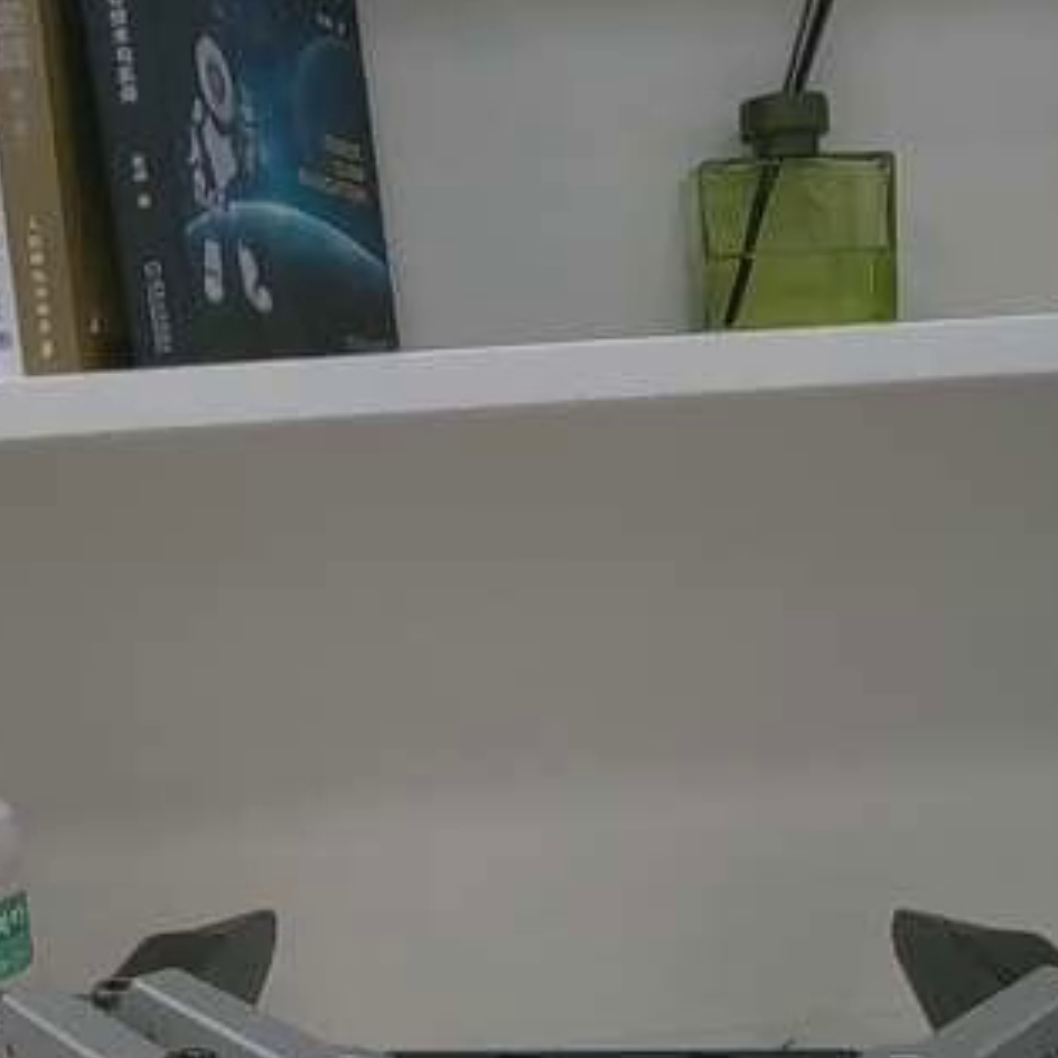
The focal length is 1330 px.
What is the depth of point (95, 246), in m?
0.44
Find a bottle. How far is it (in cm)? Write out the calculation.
Position in the image: (794, 230)
Opposite edges: (695, 212), (893, 205)
Apparent size = √((893 − 695)² + (212 − 205)²) = 198 px
Physical size ≈ 9.0 cm
Distance from the camera = focal length × physical size ÷ apparent size = 1330 × 9.0 ÷ 198 = 60.5 cm
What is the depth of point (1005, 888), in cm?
69.7
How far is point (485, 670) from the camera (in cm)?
66.1
